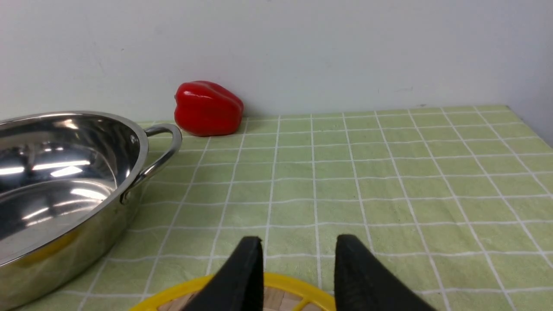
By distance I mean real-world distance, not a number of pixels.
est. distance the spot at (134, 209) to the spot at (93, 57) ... 26.2 cm.
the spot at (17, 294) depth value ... 30.4 cm.
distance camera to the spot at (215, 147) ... 52.3 cm.
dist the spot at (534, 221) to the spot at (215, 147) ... 36.7 cm.
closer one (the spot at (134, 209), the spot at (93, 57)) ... The spot at (134, 209).
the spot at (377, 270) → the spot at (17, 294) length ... 32.1 cm.
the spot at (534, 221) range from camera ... 35.4 cm.
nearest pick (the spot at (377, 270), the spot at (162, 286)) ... The spot at (377, 270).
